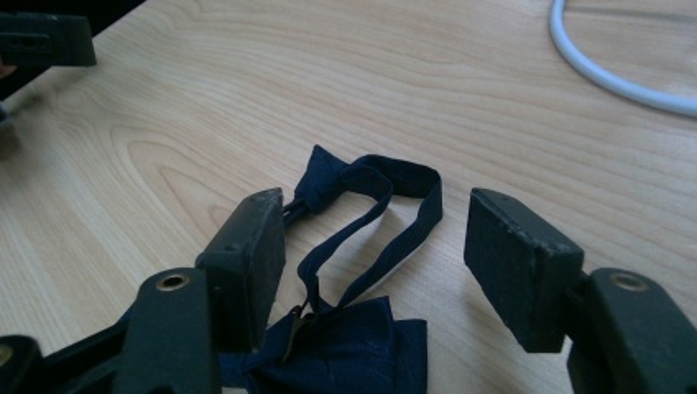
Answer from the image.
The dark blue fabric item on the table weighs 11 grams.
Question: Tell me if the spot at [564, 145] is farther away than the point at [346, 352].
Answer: Yes

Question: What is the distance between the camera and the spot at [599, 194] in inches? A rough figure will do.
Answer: 5 in

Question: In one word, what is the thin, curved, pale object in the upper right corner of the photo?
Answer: Cable

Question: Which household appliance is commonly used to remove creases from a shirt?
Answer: A clothes iron

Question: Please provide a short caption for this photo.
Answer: Gripper above a dark fabric item

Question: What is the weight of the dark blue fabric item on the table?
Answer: The dark blue fabric item weighs 11 grams.

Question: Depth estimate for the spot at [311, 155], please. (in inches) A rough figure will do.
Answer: 6 in

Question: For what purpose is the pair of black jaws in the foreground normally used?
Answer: They are normally used to grasp and hold objects.

